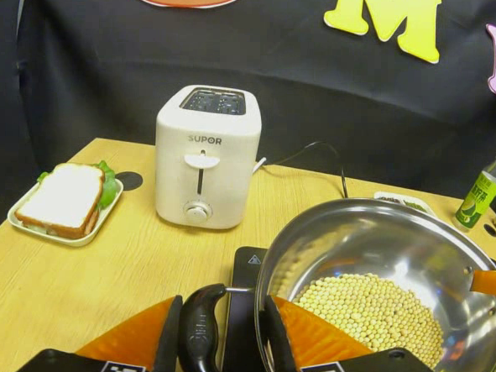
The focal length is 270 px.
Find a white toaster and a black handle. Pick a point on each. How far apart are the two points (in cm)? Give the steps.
White toaster: at (209, 125), depth ≈ 26.7 cm
Black handle: at (197, 328), depth ≈ 11.1 cm
Difference across the image ≈ 14.8 cm
Depth difference = 26.7 - 11.1 = 15.6 cm
Distance = √(difference across the image² + depth difference²) = √(14.8² + 15.6²) = 21.5 cm
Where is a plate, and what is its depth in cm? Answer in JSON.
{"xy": [104, 211], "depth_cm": 32.7}
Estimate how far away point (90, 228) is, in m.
0.28
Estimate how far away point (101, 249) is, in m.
0.28
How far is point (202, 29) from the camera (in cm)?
46.2
